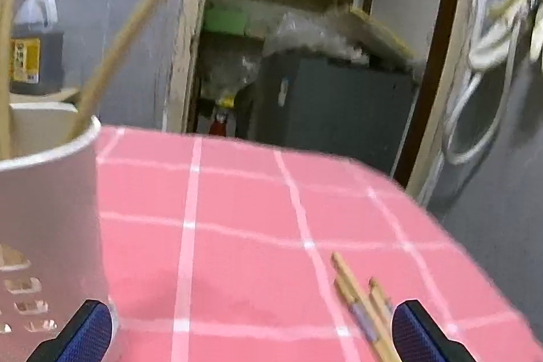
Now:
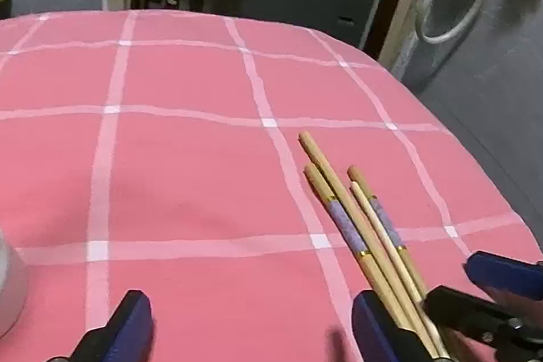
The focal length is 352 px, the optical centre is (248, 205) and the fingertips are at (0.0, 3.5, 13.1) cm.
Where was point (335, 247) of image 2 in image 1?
[354, 337]
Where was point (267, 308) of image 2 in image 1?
out of view
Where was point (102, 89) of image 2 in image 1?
[179, 207]
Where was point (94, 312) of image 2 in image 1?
out of view
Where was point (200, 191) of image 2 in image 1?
[256, 293]
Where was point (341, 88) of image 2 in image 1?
[368, 216]
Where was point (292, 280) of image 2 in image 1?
[321, 359]
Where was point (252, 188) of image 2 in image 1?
[294, 293]
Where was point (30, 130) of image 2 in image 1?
[125, 231]
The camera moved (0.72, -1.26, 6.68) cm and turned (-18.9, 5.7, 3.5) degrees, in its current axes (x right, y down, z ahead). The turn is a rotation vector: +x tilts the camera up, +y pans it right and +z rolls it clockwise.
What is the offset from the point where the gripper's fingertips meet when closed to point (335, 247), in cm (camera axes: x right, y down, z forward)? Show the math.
In image 1: (354, 337)
Lens distortion: too large to triangulate
Depth ≈ 17.6 cm
Right of the camera = (x − centre x) × depth ÷ focal length = (335 − 248) × 17.6 ÷ 352 = 4.4 cm
Down from the camera = (y − centre y) × depth ÷ focal length = (247 − 205) × 17.6 ÷ 352 = 2.1 cm
Offset = (right, down, depth) − fingertips = (4.4, 2.1, 17.6) − (0.0, 3.5, 13.1) = (4.4, -1.4, 4.5) cm
Between the fingers? no
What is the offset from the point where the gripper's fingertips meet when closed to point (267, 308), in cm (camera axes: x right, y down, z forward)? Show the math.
In image 1: out of view, so can't triangulate
Depth ≈ 14.5 cm
Right of the camera ≈ 0.8 cm
Down from the camera ≈ 4.4 cm
Offset = (right, down, depth) − fingertips = (0.8, 4.4, 14.5) − (0.0, 3.5, 13.1) = (0.8, 0.9, 1.4) cm
Between the fingers? maybe
